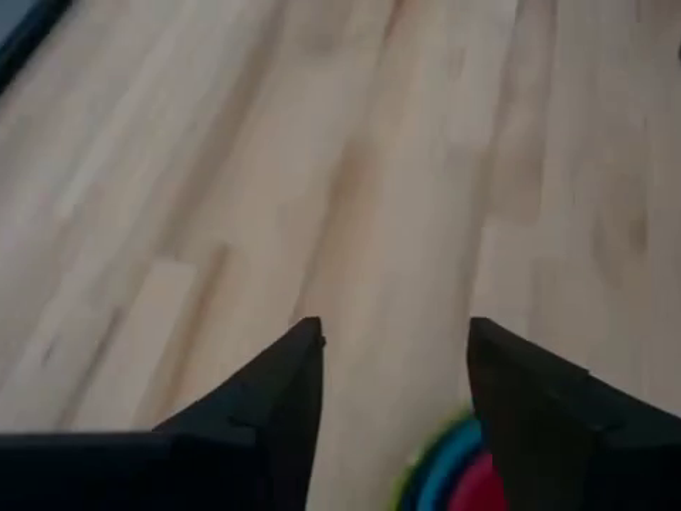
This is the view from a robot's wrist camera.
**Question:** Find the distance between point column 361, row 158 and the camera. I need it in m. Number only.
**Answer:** 0.436

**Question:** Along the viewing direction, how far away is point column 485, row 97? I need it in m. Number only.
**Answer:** 0.461

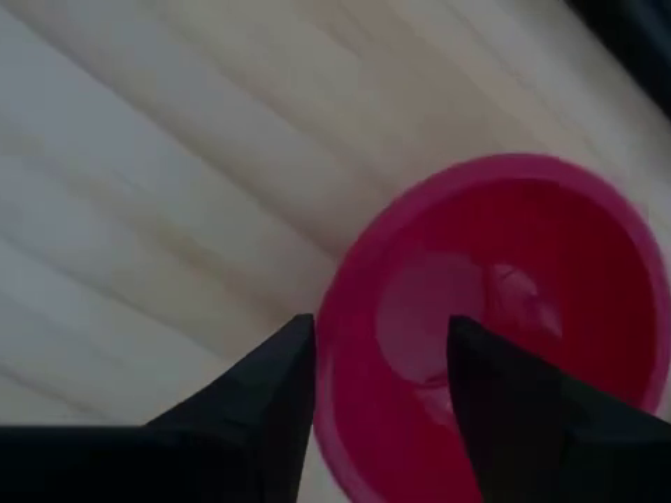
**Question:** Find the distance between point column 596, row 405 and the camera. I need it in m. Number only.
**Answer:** 0.063

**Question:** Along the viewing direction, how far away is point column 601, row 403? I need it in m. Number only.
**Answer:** 0.064

